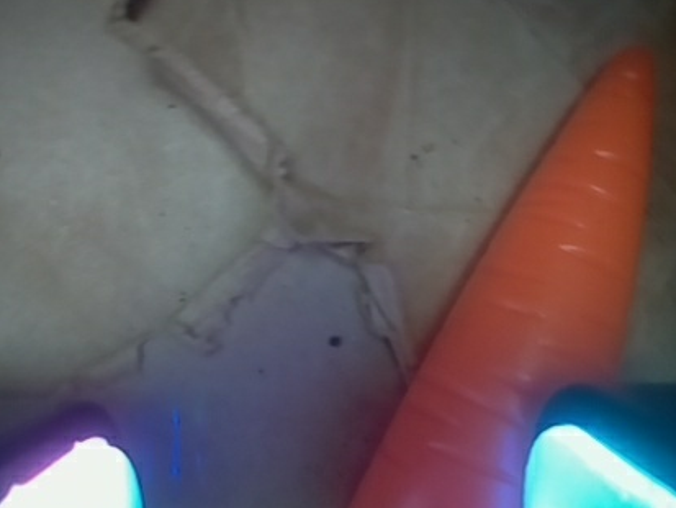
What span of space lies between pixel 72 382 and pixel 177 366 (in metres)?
0.016

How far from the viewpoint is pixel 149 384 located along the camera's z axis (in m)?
0.082

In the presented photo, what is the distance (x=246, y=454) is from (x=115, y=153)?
51 mm

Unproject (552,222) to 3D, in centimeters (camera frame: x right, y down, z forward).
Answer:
(3.3, -0.5, 8.4)

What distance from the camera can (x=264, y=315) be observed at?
8.5 centimetres

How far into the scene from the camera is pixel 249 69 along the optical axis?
8.2cm

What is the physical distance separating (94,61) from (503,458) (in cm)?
8.2

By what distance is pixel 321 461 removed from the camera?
87 millimetres

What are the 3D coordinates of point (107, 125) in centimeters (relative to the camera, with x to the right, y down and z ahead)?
(-3.5, -1.9, 7.9)

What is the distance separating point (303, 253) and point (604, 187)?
48 millimetres

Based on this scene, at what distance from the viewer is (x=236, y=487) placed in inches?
3.32

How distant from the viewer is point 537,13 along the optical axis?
9.1 cm

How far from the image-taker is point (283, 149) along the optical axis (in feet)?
0.275

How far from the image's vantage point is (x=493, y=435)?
0.244 ft
